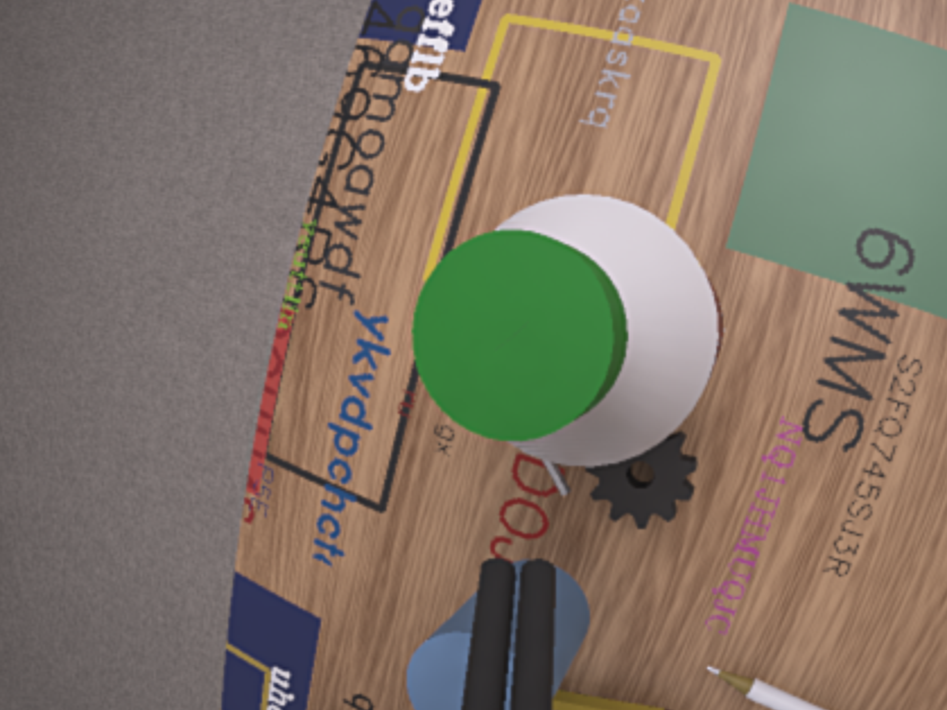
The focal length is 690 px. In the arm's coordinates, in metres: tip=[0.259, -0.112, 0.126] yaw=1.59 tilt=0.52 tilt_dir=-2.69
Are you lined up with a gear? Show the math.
Gear: pixel (647, 491)
Going straight down, the gripper lands at: (600, 477)
Error right in the image: about 0.016 m
Error up in the image: about -0.004 m
Image right, in the arm's axes = (cos(yaw), sin(yaw)) = (cos(1.59), sin(1.59)) = (-0.019, 1.000)
Image up, in the arm's axes = (-sin(yaw), cos(yaw)) = (-1.000, -0.019)
Move = error right * image right + error up * image up = 0.016 * (-0.019, 1.000) + (-0.004) * (-1.000, -0.019) = (0.004, 0.016) m
New position = tip + move = (0.259, -0.112) + (0.004, 0.016) = (0.263, -0.096) m
Distance to move = sqrt(0.004^2 + 0.016^2) = 0.016 m
Lined up (within 0.02 m)? 0.016 < 0.02, so yes
